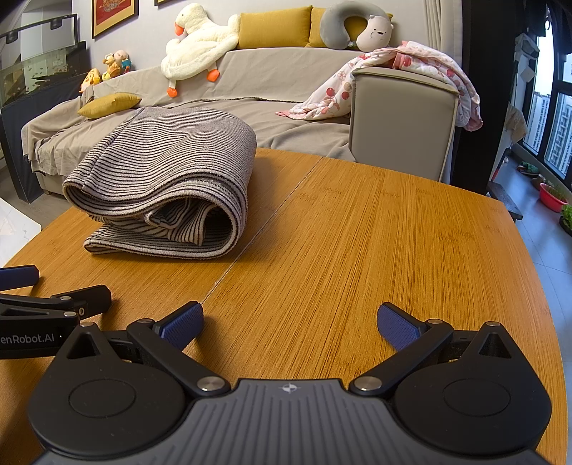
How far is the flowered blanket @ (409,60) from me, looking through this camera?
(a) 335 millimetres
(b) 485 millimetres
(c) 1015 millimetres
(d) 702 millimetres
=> (b) 485 millimetres
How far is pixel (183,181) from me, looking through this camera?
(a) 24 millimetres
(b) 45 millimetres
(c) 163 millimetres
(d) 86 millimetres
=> (c) 163 millimetres
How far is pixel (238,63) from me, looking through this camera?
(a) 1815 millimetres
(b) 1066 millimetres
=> (b) 1066 millimetres
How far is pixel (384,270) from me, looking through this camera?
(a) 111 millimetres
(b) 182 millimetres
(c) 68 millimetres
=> (b) 182 millimetres
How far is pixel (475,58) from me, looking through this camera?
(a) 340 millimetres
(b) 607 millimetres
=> (b) 607 millimetres
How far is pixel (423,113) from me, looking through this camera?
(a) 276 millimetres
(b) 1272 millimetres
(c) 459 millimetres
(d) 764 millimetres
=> (c) 459 millimetres
